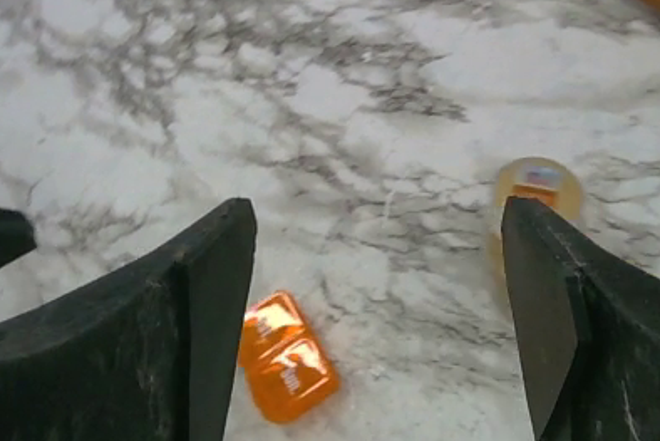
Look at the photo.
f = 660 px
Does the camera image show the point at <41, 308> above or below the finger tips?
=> below
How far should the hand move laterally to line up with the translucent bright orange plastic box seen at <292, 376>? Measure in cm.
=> 5.0 cm to the left
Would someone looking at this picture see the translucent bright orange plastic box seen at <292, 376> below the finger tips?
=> yes
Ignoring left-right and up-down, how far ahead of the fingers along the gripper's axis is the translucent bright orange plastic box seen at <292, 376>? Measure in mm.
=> approximately 32 mm
